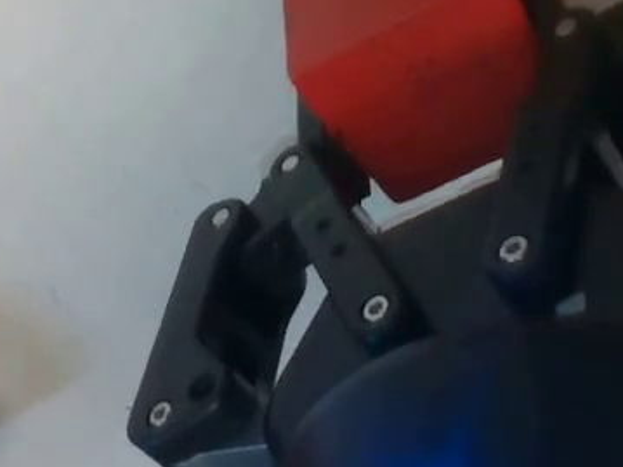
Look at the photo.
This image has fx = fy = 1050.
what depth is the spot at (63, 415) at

57.0 cm.

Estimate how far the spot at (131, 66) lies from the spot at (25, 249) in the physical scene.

11.6 cm.

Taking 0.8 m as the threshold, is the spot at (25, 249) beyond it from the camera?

No.

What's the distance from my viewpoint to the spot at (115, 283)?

49.8 cm.

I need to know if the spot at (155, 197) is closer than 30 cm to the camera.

No.

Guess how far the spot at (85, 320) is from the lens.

51.6 cm.

